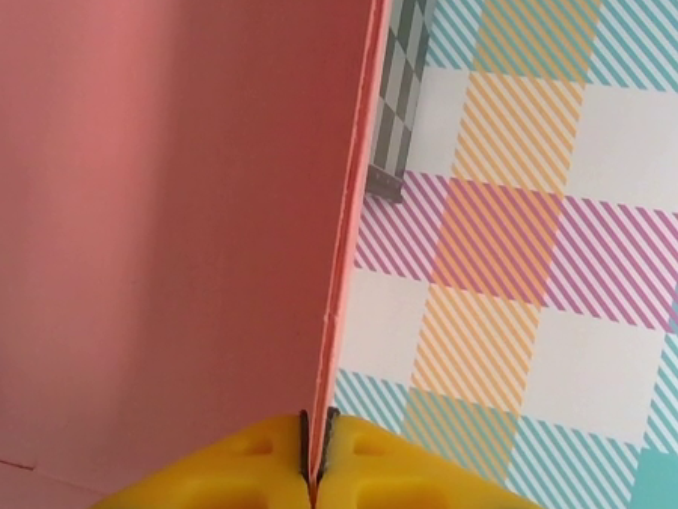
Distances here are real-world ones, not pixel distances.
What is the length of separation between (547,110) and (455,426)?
26.2 centimetres

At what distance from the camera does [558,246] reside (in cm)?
46.8

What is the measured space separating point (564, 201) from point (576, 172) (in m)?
0.024

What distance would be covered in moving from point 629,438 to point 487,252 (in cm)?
17.3

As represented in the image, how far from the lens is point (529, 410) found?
477mm

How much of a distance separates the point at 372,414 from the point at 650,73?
13.54 inches

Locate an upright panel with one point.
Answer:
(100, 167)

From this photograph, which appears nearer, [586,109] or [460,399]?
[586,109]

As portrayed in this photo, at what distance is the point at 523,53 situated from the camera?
1.539ft

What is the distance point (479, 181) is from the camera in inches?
18.89

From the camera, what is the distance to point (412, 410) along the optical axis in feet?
1.637

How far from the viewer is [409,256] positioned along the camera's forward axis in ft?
1.624

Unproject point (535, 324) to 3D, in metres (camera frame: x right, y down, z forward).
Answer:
(0.153, 0.054, 0.474)

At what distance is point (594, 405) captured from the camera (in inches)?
18.35

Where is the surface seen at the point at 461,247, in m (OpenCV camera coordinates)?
(0.099, -0.006, 0.485)

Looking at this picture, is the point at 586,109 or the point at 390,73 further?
the point at 586,109

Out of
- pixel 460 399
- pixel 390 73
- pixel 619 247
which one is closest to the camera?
pixel 390 73

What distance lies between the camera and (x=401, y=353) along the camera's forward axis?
49.9 cm
